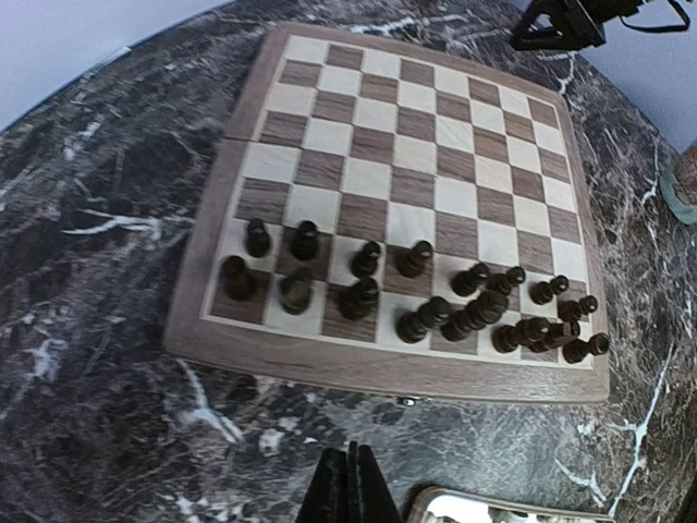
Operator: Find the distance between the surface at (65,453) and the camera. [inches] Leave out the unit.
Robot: 6.7
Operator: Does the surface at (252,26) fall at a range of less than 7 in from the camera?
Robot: Nope.
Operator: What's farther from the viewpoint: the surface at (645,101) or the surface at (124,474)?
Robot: surface at (645,101)
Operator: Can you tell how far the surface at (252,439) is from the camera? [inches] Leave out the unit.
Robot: 7.6
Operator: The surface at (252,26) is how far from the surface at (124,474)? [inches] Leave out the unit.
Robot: 15.9
